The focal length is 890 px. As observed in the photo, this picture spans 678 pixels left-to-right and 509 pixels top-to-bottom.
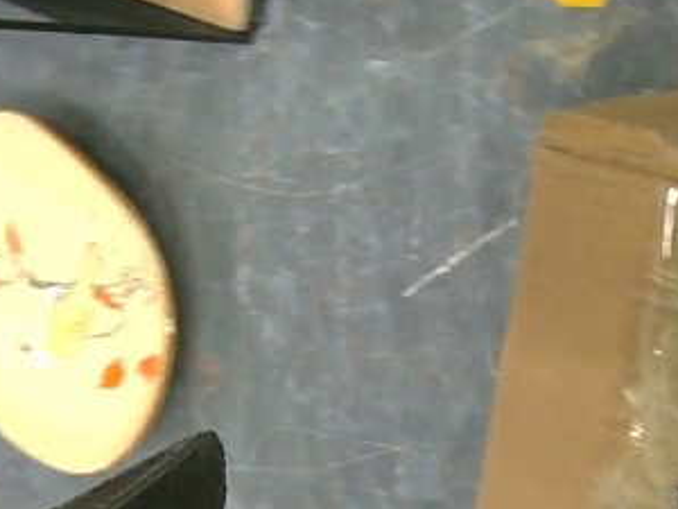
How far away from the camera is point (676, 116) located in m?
0.217

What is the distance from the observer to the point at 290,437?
0.465m

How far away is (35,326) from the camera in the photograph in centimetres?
55.4

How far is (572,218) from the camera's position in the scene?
0.678 ft

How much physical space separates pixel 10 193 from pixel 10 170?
16mm

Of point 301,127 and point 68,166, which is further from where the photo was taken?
point 68,166

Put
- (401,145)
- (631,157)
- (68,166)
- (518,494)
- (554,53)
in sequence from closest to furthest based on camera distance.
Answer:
1. (631,157)
2. (518,494)
3. (554,53)
4. (401,145)
5. (68,166)

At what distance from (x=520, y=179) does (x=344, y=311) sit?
0.113 metres

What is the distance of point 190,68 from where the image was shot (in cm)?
45.7

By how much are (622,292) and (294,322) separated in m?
0.263

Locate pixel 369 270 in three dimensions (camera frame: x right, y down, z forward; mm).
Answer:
(15, 8, 415)

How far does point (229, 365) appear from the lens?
48.0 centimetres

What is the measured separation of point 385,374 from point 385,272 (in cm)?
5.0

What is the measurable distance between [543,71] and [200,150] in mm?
188

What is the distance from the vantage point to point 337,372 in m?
0.438

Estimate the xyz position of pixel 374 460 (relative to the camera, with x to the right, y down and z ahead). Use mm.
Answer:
(17, 101, 434)

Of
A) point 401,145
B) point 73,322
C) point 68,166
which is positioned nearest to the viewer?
point 401,145

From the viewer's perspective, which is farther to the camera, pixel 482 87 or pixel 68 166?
pixel 68 166

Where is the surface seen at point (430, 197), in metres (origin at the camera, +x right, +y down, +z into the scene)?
(0.040, -0.024, 0.389)

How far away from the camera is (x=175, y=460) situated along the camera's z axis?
0.435 feet

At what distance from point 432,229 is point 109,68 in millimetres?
203

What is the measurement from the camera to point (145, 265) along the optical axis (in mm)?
475
